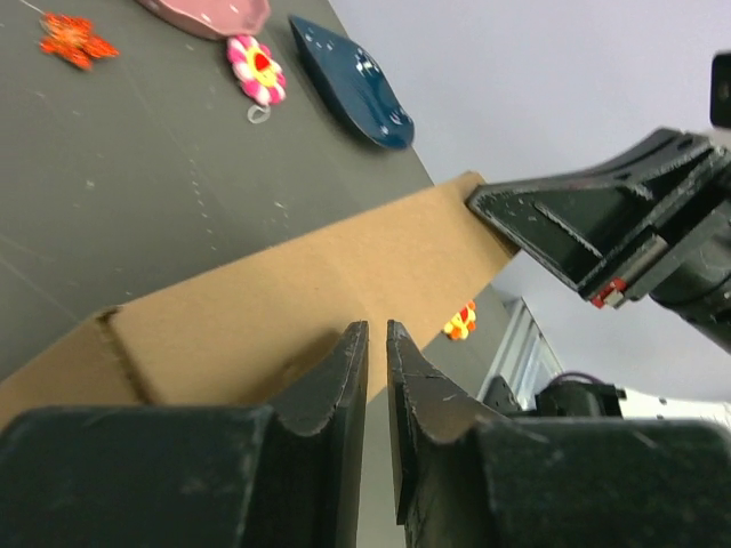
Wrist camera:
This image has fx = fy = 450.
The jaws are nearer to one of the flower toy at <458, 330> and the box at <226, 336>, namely the box.
